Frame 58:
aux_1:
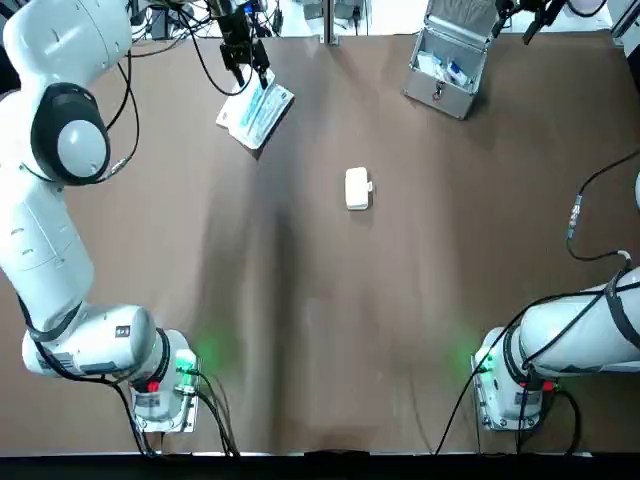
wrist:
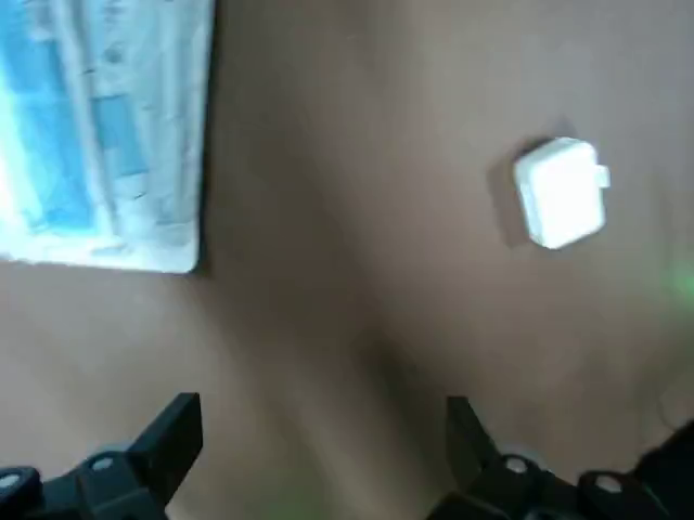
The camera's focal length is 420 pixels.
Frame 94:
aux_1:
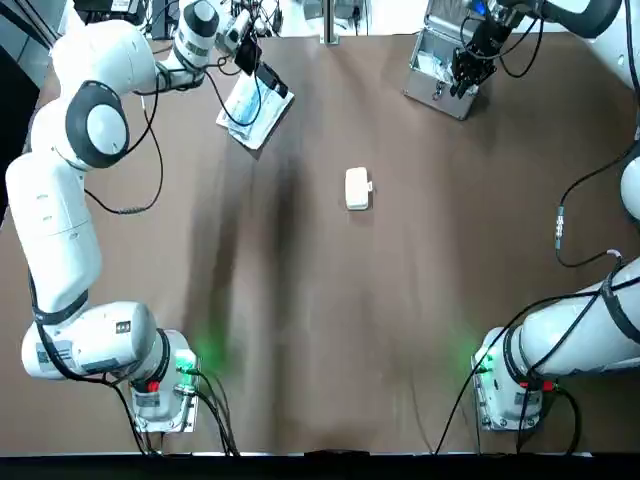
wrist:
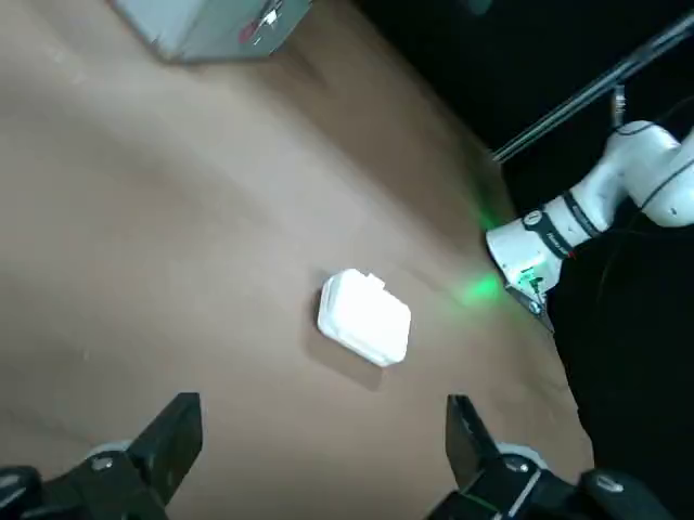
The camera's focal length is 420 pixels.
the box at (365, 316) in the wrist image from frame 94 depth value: 17.8 in
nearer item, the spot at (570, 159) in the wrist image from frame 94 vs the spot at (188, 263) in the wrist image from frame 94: the spot at (188, 263) in the wrist image from frame 94
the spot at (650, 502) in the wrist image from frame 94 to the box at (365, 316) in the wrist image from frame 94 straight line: 14.6 in
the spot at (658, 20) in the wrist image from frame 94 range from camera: 46.8 in
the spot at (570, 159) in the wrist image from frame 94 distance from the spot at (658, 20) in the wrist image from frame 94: 17.3 in
